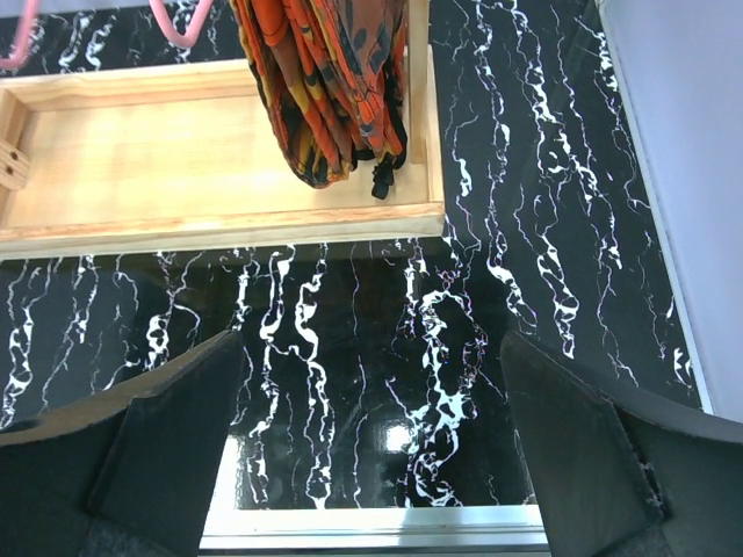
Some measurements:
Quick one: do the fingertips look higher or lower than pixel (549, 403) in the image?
Higher
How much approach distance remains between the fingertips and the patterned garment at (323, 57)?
~22.3 cm
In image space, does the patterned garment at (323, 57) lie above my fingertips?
Yes
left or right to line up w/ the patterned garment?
Left
